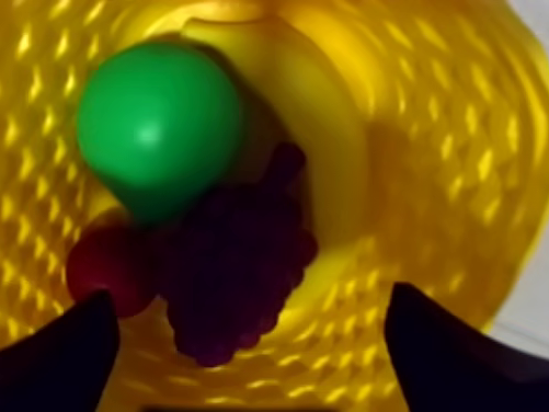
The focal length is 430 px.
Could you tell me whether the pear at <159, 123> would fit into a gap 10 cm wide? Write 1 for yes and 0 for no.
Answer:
1
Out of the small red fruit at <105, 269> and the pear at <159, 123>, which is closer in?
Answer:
the pear
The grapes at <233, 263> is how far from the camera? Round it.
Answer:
~17 cm
